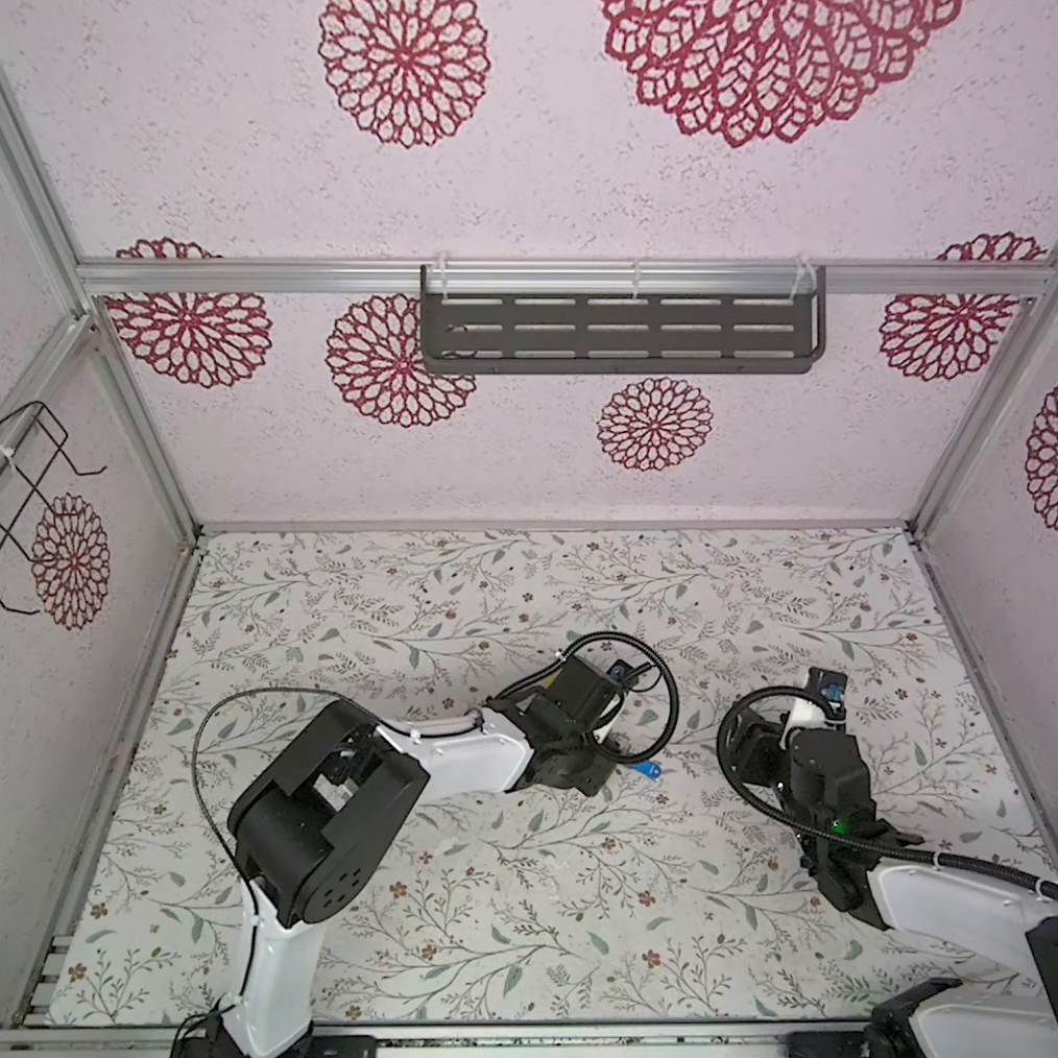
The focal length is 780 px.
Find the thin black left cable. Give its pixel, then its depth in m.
(231, 707), 1.029 m
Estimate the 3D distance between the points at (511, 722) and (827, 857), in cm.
30.5
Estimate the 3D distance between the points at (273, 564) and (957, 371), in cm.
102.9
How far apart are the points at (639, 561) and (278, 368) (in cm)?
59.2
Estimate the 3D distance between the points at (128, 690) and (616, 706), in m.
0.720
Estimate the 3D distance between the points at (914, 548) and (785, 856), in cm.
60.3
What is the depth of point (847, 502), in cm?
126.8
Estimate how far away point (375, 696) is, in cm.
104.1
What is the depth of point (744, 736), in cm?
82.6
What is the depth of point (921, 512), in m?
1.254
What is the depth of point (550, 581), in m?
1.167
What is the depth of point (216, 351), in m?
1.041
